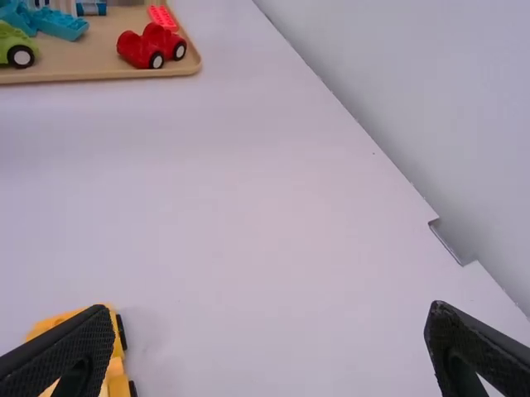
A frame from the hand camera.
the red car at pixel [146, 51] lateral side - Left
